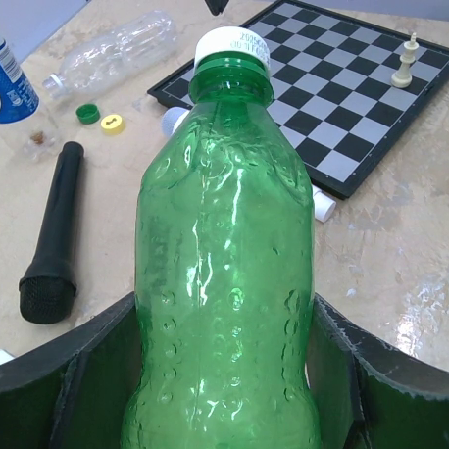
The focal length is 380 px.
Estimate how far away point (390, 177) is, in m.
0.436
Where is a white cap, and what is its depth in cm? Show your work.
Position in the image: (228, 38)
Edges: (197, 45), (267, 50)
Apparent size = √((267 − 197)² + (50 − 45)²) = 70 px
Physical size ≈ 2.6 cm
Depth = focal length × physical size / apparent size = 380 × 2.6 / 70 = 14.1 cm
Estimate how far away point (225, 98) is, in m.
0.132
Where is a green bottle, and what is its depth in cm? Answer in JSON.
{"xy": [222, 401], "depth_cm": 9.6}
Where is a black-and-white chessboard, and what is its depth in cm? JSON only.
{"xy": [337, 108], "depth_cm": 47.7}
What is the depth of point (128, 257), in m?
0.401
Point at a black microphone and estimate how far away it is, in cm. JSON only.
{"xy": [47, 286], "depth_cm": 34.0}
